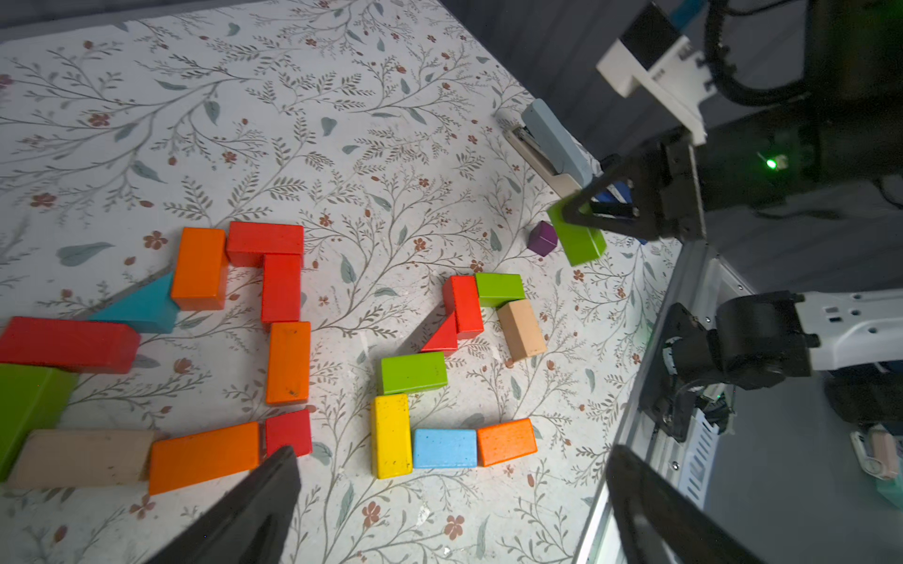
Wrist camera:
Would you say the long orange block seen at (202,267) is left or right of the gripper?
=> left
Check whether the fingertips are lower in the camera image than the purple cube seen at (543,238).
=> yes
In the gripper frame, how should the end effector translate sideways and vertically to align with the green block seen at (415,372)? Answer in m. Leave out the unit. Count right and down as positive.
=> -0.032, 0.110
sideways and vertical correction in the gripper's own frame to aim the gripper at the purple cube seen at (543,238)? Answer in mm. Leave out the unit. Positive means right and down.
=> 122, 53
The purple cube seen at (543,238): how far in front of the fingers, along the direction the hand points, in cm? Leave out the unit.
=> 33.3
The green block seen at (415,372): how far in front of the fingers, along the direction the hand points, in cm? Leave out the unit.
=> 15.7
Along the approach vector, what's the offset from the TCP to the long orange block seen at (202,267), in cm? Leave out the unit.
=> 17.0
